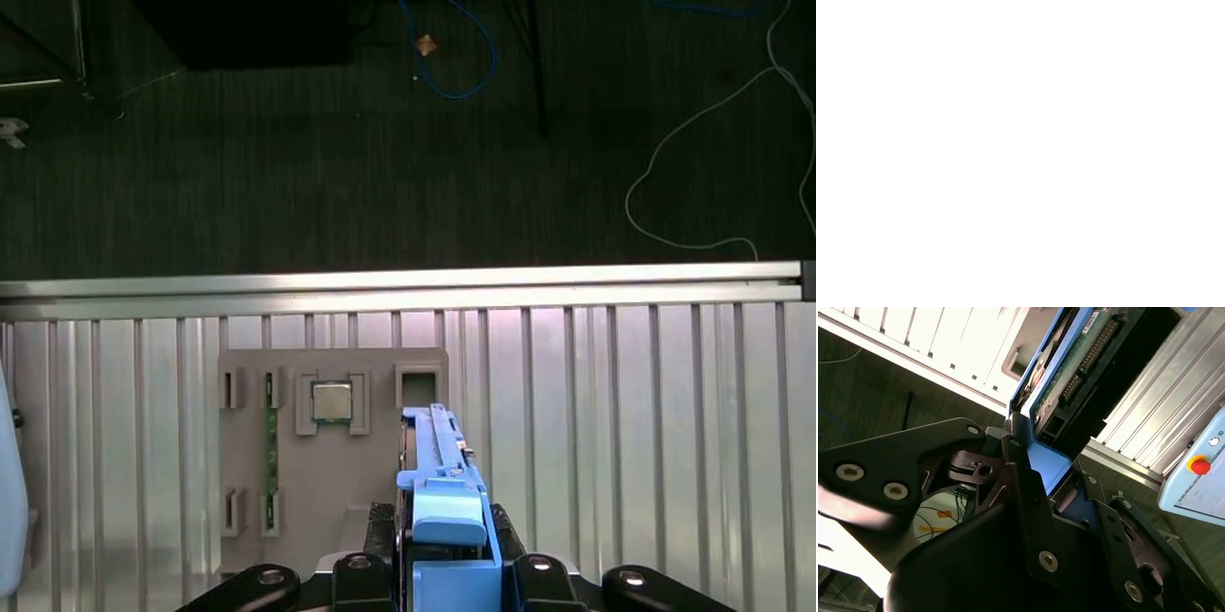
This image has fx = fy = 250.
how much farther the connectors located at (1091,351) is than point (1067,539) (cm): 2.8
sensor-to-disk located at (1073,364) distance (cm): 12.6
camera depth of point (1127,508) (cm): 11.8
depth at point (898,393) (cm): 128.5
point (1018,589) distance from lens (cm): 6.1
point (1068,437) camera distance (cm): 13.1
